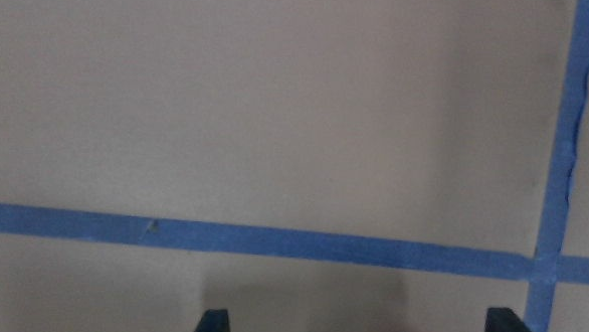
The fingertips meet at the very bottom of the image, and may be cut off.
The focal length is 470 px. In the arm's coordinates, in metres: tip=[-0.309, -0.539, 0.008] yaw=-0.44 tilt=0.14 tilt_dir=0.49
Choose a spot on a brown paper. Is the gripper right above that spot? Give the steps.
Brown paper: pixel (296, 98)
Where the gripper would land: (354, 324)
Offset right in the picture ~ -0.019 m
Offset up in the picture ~ 0.078 m
Picture right, in the arm's axes = (cos(yaw), sin(yaw)) = (cos(-0.44), sin(-0.44)) = (0.905, -0.426)
Picture up, in the arm's axes = (-sin(yaw), cos(yaw)) = (0.426, 0.905)
Move = offset right * picture right + offset up * picture up = -0.019 * (0.905, -0.426) + 0.078 * (0.426, 0.905) = (0.016, 0.079) m
Goal = tip + move = (-0.309, -0.539) + (0.016, 0.079) = (-0.293, -0.460) m
Distance to move = sqrt(0.016**2 + 0.079**2) = 0.081 m
Lined up (within 0.02 m)? 0.081 >= 0.02, so no
